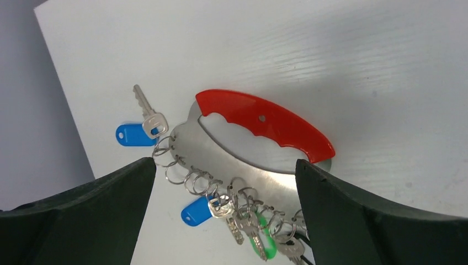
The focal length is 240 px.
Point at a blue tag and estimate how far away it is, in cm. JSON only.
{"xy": [195, 213], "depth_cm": 23.6}
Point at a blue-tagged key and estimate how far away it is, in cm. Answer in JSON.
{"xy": [131, 135], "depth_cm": 23.7}
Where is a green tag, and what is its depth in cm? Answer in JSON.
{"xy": [267, 240], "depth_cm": 21.5}
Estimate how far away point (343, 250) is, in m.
0.083
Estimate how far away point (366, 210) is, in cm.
7.1
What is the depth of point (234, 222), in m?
0.224
